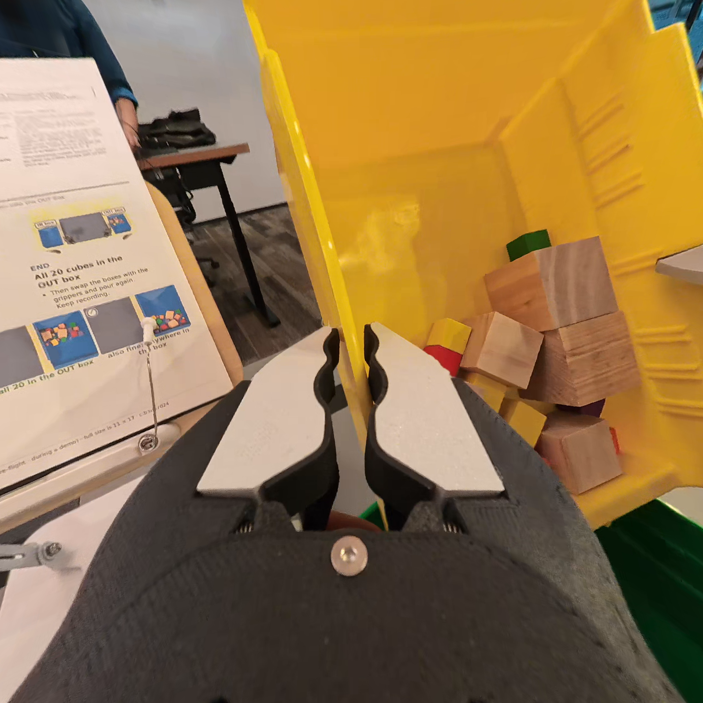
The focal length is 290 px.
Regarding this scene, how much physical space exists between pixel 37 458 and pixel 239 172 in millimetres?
4524

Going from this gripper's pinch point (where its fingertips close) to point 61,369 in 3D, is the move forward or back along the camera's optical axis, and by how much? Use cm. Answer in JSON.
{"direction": "forward", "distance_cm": 6.6}

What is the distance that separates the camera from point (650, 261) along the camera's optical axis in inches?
6.76

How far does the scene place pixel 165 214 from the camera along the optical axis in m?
0.252

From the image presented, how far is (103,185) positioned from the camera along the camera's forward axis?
0.240 meters

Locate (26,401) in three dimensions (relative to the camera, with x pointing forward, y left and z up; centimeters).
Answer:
(20.0, 22.0, -3.4)

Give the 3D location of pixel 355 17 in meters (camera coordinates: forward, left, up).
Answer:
(0.132, -0.002, 0.150)

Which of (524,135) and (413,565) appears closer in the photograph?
(413,565)

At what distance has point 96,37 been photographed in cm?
130.4

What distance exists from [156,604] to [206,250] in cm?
364.9

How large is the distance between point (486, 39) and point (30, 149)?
1.103ft

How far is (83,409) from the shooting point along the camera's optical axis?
0.208 m

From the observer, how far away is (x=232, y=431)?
0.248 ft

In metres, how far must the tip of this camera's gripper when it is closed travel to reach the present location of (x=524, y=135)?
0.200

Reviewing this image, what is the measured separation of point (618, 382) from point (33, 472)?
1.228ft

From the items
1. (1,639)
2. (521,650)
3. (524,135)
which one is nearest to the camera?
(521,650)

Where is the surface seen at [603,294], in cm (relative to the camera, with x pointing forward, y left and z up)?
(18.0, -15.4, 3.5)

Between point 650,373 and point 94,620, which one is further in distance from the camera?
point 650,373

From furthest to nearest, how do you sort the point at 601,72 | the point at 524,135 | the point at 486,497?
the point at 524,135, the point at 601,72, the point at 486,497

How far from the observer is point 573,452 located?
0.590 feet

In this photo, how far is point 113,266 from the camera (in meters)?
0.231

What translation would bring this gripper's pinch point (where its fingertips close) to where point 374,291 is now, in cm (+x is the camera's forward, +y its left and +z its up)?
(5.1, -1.5, 3.0)

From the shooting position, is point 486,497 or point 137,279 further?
point 137,279

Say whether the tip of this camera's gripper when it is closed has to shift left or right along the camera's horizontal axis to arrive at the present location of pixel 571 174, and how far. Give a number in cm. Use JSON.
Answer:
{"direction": "right", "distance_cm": 14.4}

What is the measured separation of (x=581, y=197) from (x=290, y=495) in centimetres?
24.6

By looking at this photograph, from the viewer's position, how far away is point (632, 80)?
0.515 ft

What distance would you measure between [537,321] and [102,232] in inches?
12.77
